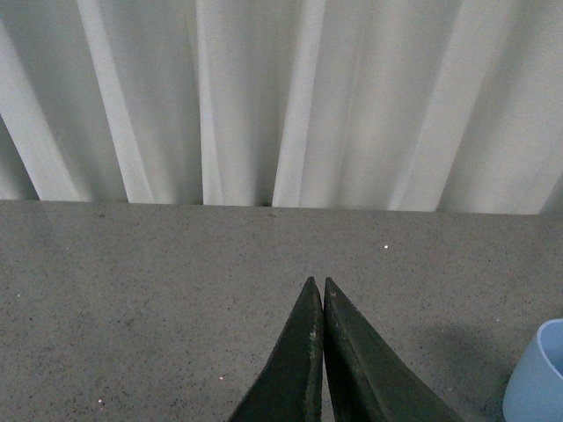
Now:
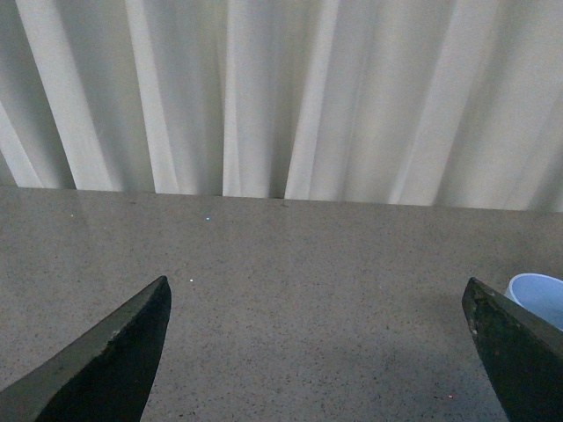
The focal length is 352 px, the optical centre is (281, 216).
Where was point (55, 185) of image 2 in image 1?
[15, 196]
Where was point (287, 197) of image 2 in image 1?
[274, 204]
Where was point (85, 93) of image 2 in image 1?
[36, 94]
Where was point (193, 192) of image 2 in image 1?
[170, 200]
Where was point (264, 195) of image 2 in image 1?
[249, 202]
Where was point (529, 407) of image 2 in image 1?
on the gripper
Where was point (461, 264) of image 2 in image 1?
[470, 284]
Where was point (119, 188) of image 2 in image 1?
[87, 198]
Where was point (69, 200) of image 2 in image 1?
[30, 213]
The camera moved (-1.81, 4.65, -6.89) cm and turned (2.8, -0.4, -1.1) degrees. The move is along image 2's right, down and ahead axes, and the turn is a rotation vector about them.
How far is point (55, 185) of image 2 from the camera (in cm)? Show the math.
Same point in image 1: (15, 196)
Lens distortion: small
With the camera's turn undone = (15, 196) rotated by (-2.8, 0.4, 1.1) degrees = (20, 208)
Shift in x = 20 - 55 = -35 px
Pixels from centre = 20 - 281 = -261 px
Depth = (focal length × move right - pixels from centre × move ahead) / shift = (352 × (-1.81) - (-261) × (-6.89)) / (-35) = (-637.12 - 1798.29) / (-35) = -2435.41 / (-35) = 69.6 cm
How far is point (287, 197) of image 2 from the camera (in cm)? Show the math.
Same point in image 1: (274, 204)
Lens distortion: small
With the camera's turn undone = (274, 204) rotated by (-2.8, 0.4, 1.1) degrees = (277, 221)
Shift in y = 221 - 197 = 24 px
Pixels from centre = 221 - 216 = 5 px
Depth = (focal length × move down - pixels from centre × move ahead) / shift = (352 × 4.65 - 5 × (-6.89)) / 24 = (1636.8 - (-34.45)) / 24 = 1671.25 / 24 = 69.6 cm
